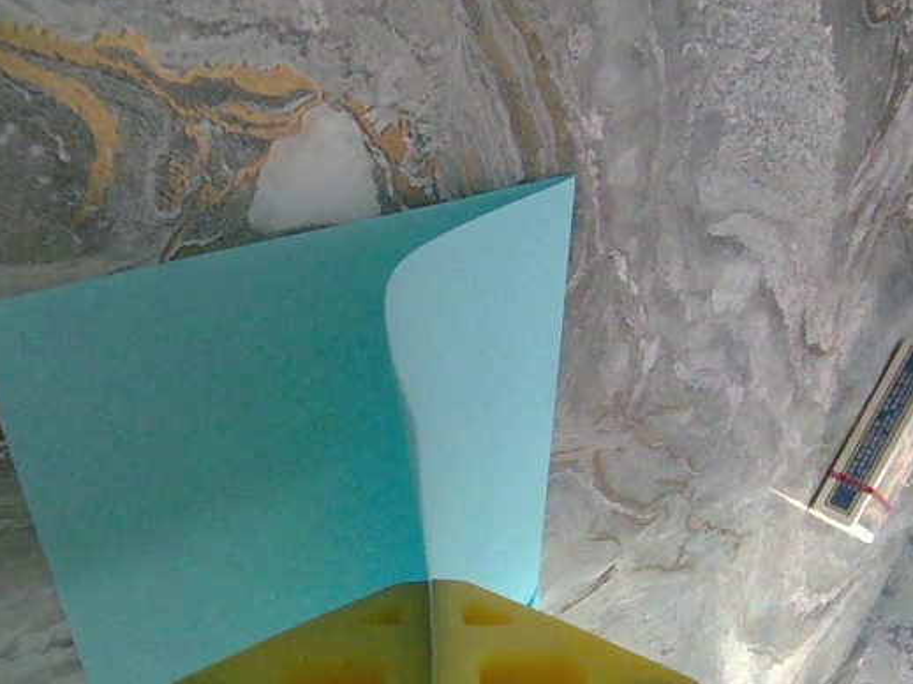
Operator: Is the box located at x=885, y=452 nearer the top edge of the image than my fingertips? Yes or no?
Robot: Yes.
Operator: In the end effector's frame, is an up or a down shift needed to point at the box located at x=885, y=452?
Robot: Down.
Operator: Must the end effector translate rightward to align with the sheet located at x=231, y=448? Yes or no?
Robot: No.
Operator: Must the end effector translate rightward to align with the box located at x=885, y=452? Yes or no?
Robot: Yes.
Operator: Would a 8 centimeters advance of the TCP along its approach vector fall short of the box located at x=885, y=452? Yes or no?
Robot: Yes.
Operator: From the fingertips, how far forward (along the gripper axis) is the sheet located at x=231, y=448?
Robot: 1.4 centimeters.
